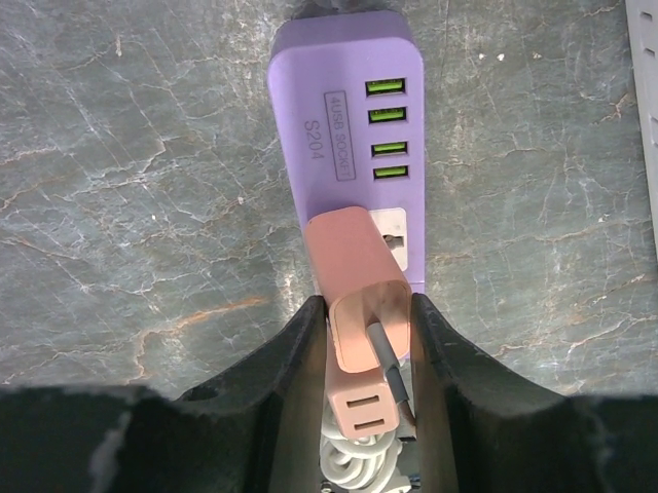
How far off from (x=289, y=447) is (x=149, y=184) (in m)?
0.158

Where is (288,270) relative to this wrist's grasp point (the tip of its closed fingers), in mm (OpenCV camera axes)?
(-33, -7, 81)

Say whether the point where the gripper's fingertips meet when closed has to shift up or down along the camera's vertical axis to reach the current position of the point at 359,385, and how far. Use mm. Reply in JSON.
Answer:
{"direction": "down", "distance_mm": 32}

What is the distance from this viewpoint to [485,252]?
0.221 meters

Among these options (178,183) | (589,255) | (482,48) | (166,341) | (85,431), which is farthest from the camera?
(166,341)

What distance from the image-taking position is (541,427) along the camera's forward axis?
0.036 meters

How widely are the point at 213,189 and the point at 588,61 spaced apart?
0.526 feet

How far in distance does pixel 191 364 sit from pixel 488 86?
228mm

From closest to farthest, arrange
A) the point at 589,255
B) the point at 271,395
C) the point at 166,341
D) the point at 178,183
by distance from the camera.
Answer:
1. the point at 271,395
2. the point at 178,183
3. the point at 589,255
4. the point at 166,341

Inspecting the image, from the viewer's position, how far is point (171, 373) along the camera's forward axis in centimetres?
28.6

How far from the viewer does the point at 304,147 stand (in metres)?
0.151

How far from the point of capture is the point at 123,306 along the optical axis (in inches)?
9.70

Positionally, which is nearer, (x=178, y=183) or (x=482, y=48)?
(x=482, y=48)

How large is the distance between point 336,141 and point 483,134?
0.070m

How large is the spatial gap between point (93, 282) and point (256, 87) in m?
0.136

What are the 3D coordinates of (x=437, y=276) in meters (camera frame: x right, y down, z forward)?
(0.058, 0.016, 0.233)

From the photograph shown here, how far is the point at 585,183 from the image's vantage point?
195 mm

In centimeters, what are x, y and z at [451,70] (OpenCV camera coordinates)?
(4.6, -6.7, 16.3)

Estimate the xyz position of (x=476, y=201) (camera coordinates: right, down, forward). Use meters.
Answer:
(0.069, -0.021, 0.202)

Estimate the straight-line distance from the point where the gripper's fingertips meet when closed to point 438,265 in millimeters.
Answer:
90

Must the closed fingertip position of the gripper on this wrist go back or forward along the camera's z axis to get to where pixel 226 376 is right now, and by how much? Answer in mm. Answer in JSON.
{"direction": "back", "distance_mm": 63}

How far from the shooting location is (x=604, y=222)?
20.9 cm

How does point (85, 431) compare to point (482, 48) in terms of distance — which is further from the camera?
point (482, 48)

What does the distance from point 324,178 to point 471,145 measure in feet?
0.226

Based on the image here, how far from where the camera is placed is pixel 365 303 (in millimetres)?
134

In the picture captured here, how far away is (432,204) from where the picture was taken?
0.667 ft

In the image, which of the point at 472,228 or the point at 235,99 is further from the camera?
the point at 472,228
